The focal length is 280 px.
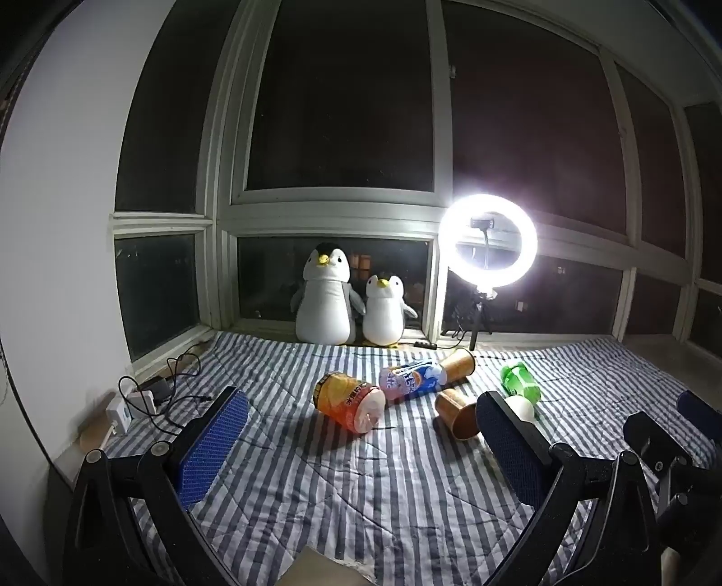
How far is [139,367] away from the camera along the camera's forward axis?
1.707 feet

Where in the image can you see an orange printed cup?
(349,400)

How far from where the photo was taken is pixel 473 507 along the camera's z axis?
27.1 cm

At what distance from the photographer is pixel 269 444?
384 millimetres

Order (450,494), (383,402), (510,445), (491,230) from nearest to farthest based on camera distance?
(510,445)
(450,494)
(383,402)
(491,230)

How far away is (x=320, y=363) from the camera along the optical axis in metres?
0.677

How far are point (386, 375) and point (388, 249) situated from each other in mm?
457

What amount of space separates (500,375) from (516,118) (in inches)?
33.86

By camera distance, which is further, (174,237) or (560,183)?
(560,183)

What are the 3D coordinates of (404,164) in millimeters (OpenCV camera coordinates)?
(128, -436, 765)

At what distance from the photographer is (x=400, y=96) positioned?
27.62 inches

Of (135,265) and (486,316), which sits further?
(486,316)

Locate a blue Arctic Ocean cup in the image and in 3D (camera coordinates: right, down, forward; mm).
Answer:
(408, 381), at (91, 146, 525)

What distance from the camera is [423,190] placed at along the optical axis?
0.781 metres

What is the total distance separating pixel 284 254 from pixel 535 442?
907 mm

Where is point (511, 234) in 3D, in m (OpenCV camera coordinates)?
(0.454, -0.222, 0.741)

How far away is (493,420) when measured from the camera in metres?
0.095

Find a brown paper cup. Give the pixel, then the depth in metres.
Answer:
(458, 413), 0.402 metres

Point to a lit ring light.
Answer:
(488, 240)

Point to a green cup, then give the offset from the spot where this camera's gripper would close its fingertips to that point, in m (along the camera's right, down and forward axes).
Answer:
[518, 383], offset (0.326, 0.125, 0.367)

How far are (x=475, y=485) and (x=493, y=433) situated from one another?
0.314 meters

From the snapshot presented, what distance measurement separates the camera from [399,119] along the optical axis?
0.725 metres
